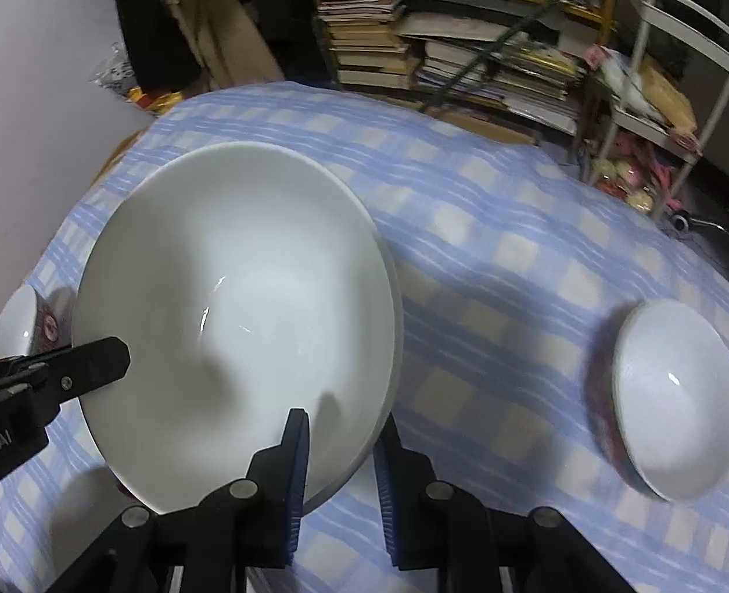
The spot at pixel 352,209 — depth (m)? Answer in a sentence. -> The camera is separated from the spot at pixel 352,209 by 0.113 metres.
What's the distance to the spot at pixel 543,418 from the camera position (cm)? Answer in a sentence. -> The range from the camera to the spot at pixel 543,418 is 17.3 centimetres.
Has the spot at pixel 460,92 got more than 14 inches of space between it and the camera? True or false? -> true
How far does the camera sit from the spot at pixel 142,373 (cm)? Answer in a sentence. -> Along the camera's viewing axis, the spot at pixel 142,373 is 13.9 centimetres out.
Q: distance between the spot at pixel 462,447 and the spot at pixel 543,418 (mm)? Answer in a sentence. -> The segment joining the spot at pixel 462,447 and the spot at pixel 543,418 has a length of 50 millimetres.
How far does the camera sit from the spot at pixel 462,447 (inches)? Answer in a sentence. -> The spot at pixel 462,447 is at a depth of 6.8 inches.
